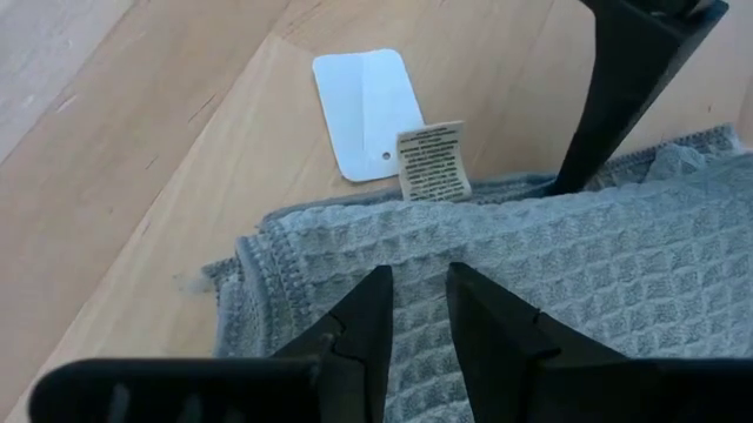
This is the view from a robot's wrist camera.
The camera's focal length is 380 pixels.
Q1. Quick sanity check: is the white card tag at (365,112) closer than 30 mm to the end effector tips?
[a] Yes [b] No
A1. b

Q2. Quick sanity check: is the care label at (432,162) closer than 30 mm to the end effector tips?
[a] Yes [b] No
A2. b

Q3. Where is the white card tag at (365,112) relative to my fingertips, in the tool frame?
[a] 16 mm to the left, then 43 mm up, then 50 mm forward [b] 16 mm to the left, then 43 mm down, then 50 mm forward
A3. a

